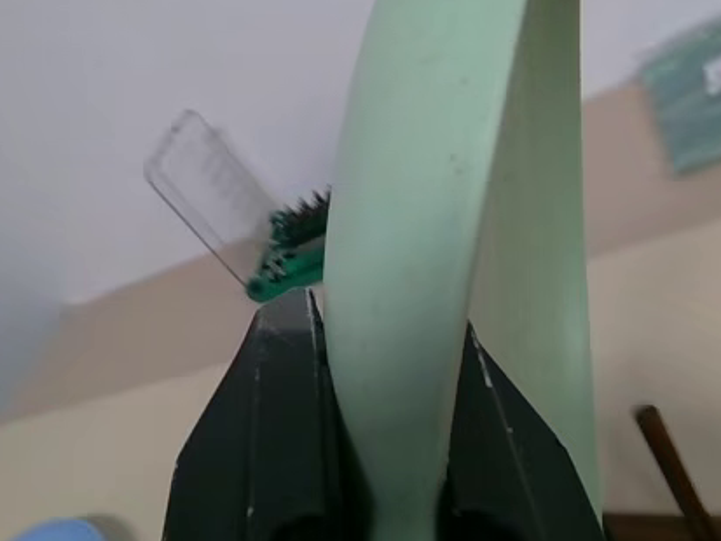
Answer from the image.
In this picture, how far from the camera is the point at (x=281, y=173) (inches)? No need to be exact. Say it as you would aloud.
twenty-seven inches

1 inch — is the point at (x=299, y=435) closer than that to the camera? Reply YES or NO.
NO

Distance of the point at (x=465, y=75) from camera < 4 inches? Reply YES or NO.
YES

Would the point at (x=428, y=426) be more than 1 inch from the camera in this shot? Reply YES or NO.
YES

